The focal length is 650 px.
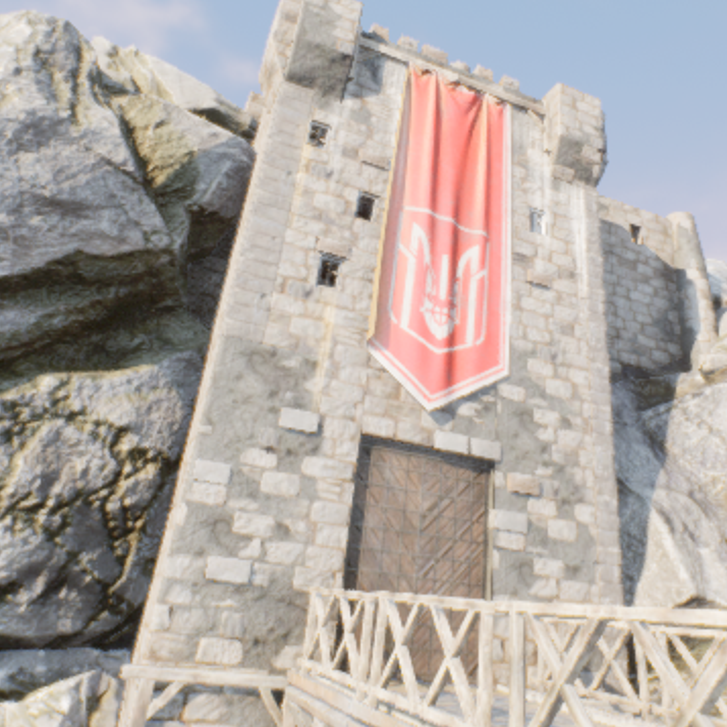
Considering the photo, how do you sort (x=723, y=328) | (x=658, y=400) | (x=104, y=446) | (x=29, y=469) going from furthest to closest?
(x=723, y=328) → (x=658, y=400) → (x=104, y=446) → (x=29, y=469)

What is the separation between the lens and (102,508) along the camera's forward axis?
1261 centimetres

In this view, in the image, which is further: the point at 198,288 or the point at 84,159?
the point at 198,288

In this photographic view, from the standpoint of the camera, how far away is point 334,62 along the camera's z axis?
1487 centimetres

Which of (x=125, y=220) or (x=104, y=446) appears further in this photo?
(x=125, y=220)

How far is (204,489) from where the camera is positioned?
11890 mm

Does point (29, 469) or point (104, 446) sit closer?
point (29, 469)

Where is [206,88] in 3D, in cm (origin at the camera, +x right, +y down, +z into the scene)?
(-462, -812, 1829)

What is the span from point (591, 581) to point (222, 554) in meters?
7.46

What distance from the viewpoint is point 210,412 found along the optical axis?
1223 cm

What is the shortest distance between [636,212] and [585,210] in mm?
6363

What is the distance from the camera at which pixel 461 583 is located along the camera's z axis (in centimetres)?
1328

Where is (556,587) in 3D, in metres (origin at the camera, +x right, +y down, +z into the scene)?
(3.87, 4.30, 13.74)

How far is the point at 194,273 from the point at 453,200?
21.4 ft

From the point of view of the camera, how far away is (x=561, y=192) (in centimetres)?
1680

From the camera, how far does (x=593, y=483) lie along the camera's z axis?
14687mm

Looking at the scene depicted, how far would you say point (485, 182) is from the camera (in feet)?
51.5

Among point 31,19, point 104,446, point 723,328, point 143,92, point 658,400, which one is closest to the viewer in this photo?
point 104,446

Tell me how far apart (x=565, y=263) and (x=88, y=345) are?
11.2 metres

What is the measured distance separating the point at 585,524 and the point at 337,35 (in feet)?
41.2

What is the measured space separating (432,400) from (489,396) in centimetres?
154

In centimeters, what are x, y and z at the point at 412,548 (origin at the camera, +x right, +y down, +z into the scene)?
(96, 337, 1312)

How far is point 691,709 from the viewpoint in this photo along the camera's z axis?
403cm
